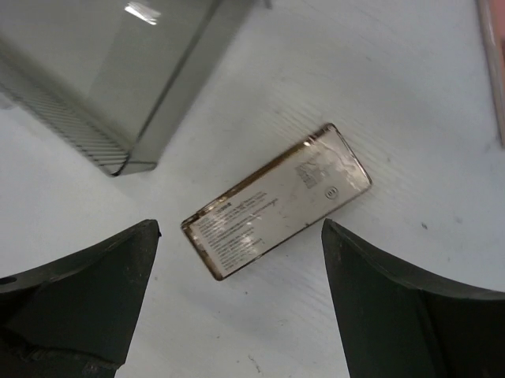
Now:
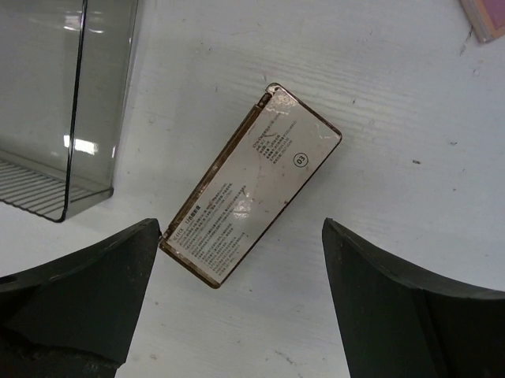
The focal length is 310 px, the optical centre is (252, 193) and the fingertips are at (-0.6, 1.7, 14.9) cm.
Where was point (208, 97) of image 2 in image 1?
[269, 115]
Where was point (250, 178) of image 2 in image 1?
[283, 194]
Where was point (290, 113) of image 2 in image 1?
[336, 151]
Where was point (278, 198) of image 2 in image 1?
[301, 219]
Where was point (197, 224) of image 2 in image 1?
[223, 219]
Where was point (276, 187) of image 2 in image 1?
[303, 208]
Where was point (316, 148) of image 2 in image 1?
[347, 187]
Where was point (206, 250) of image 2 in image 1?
[222, 243]
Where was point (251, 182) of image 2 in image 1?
[283, 197]
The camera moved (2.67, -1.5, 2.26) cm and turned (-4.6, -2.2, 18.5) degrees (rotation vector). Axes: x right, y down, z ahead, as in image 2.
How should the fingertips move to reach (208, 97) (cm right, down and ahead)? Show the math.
In image 1: (269, 115)
Lens distortion: small
With the camera's turn undone = (269, 115) rotated by (4.6, 2.2, -18.5) degrees = (251, 85)
Shift in x = 251 - 208 = 43 px
Pixels from centre = 251 - 252 = -1 px
Depth = (focal length · move right - pixels from centre · move ahead) / shift = (310 · 2.67 - (-1) · 2.26) / 43 = (827.7 - (-2.26)) / 43 = 829.96 / 43 = 19.3 cm
Right of the camera = (x - centre x) · depth / focal length = (208 - 252) · 19.3 / 310 = -2.7 cm
Down from the camera = (y - centre y) · depth / focal length = (97 - 193) · 19.3 / 310 = -6.0 cm
Offset = (right, down, depth) - fingertips = (-2.7, -6.0, 19.3) - (-0.6, 1.7, 14.9) = (-2.1, -7.7, 4.4) cm
If I closed now, would that point be between the fingertips? no
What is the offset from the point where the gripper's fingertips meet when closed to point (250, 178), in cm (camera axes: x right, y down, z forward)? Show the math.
In image 1: (283, 194)
Lens distortion: small
With the camera's turn undone = (283, 194) rotated by (4.6, 2.2, -18.5) degrees = (290, 158)
Shift in x = 290 - 250 = 40 px
Pixels from centre = 290 - 252 = 38 px
Depth = (focal length · move right - pixels from centre · move ahead) / shift = (310 · 2.67 - 38 · 2.26) / 40 = (827.7 - 85.88) / 40 = 741.82 / 40 = 18.5 cm
Right of the camera = (x - centre x) · depth / focal length = (250 - 252) · 18.5 / 310 = -0.1 cm
Down from the camera = (y - centre y) · depth / focal length = (178 - 193) · 18.5 / 310 = -0.9 cm
Offset = (right, down, depth) - fingertips = (-0.1, -0.9, 18.5) - (-0.6, 1.7, 14.9) = (0.5, -2.6, 3.6) cm
If I closed now, would that point be between the fingertips? no
